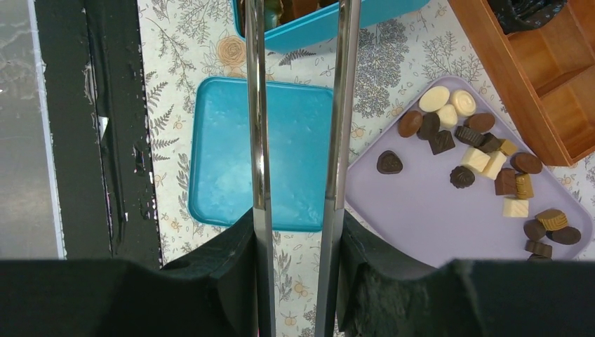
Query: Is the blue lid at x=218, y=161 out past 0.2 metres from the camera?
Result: yes
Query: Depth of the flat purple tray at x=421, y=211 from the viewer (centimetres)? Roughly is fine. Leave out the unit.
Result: 40
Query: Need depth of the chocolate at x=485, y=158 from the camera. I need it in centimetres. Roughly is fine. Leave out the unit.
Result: 38
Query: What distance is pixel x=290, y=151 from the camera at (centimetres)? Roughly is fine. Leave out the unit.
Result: 39
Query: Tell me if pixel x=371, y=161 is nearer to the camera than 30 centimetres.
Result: no
